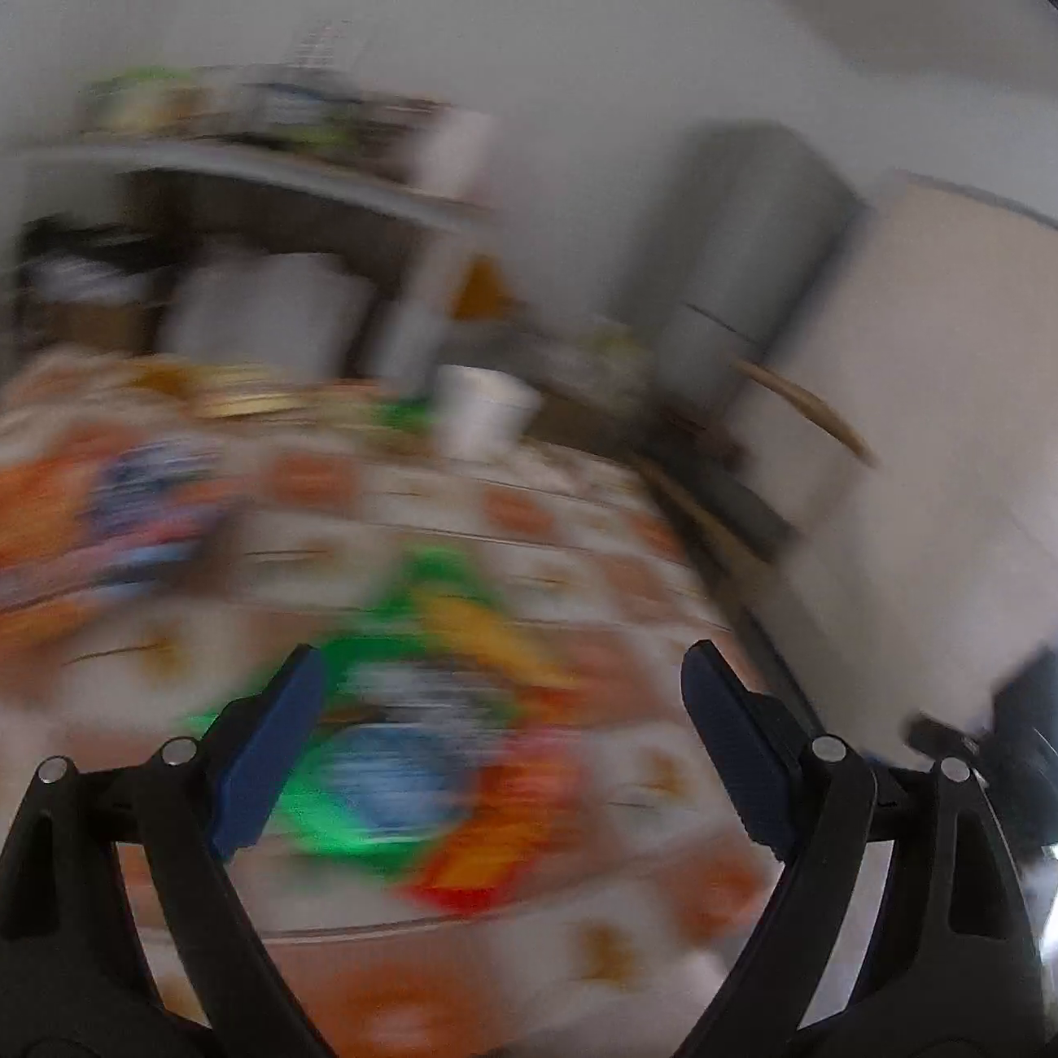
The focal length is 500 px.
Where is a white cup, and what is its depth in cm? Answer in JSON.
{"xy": [481, 408], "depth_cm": 50.6}
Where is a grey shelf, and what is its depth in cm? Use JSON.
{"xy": [242, 170], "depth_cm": 65.5}
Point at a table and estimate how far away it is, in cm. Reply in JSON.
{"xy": [667, 880], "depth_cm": 22.4}
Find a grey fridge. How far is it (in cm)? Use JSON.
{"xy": [731, 254], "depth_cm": 153.7}
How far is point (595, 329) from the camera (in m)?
2.179
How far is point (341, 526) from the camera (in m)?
0.374
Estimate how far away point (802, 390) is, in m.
1.144
